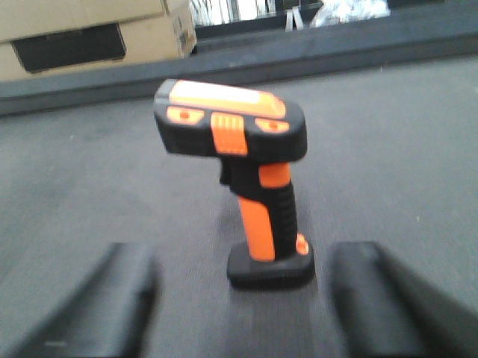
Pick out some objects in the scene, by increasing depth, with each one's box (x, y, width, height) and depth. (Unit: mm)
1. orange black handheld scanner: [154, 80, 160, 205], 242 mm
2. cardboard box: [0, 0, 189, 43], 782 mm
3. cardboard box: [0, 0, 196, 81], 795 mm

